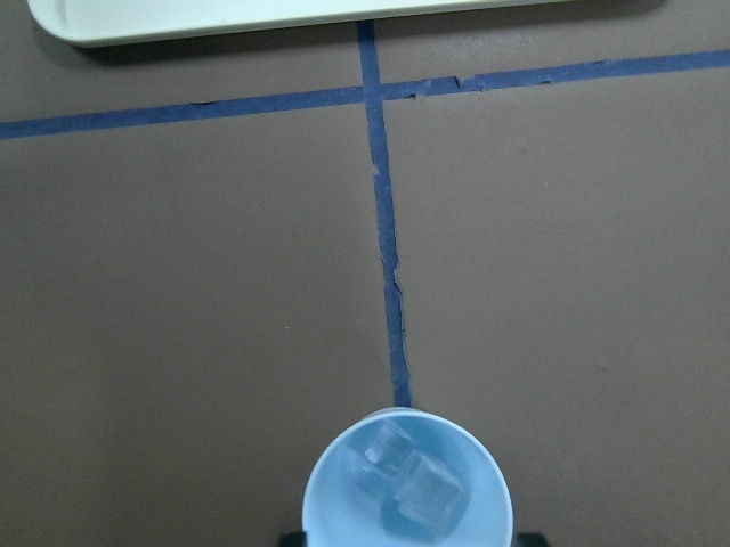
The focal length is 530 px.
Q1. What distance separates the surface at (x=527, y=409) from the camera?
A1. 0.279m.

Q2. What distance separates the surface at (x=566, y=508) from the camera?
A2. 0.273m.

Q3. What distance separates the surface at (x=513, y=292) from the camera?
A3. 0.285m.

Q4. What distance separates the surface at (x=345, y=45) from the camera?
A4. 0.301m.

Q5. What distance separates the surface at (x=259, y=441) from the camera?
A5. 0.279m.

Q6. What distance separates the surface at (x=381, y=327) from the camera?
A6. 0.284m.

